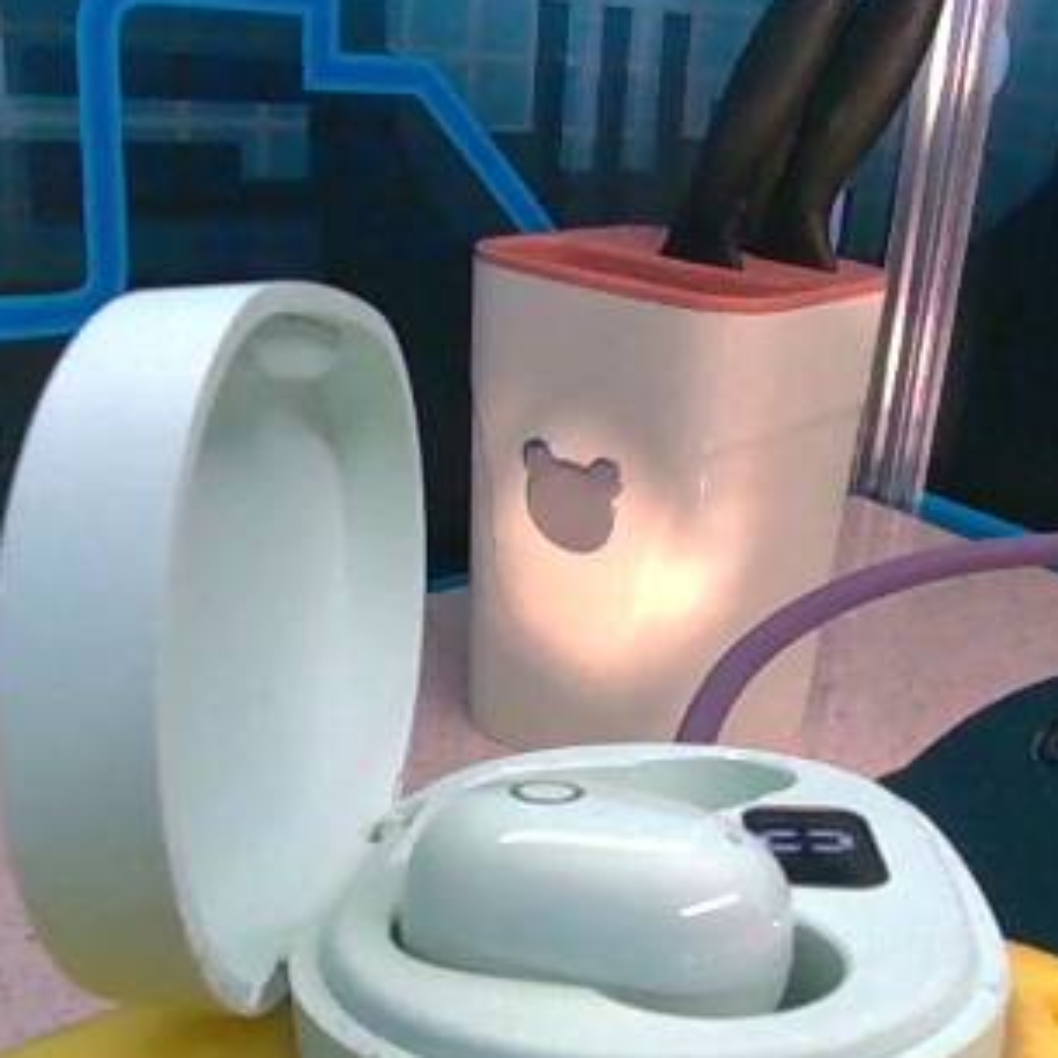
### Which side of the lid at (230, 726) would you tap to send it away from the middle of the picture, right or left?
right

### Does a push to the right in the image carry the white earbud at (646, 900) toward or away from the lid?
away from

